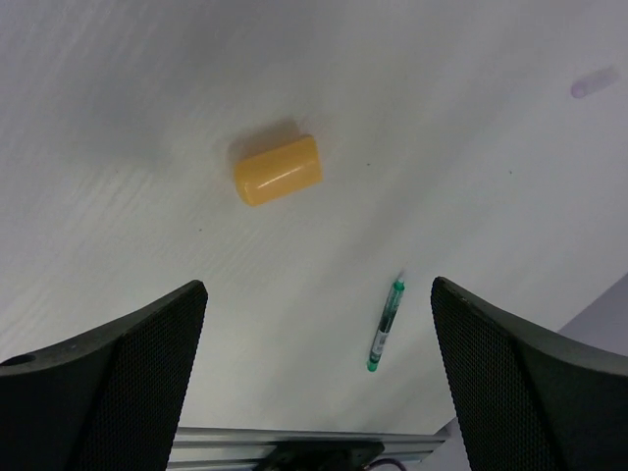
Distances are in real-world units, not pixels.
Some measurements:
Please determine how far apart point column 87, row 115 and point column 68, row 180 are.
The Euclidean distance from point column 87, row 115 to point column 68, row 180 measures 0.030 m.

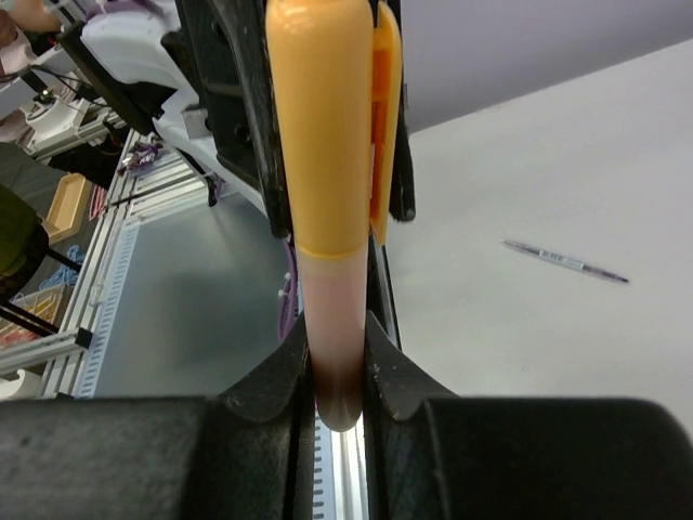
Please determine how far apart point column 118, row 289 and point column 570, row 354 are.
The Euclidean distance from point column 118, row 289 to point column 570, row 354 measures 0.712 m.

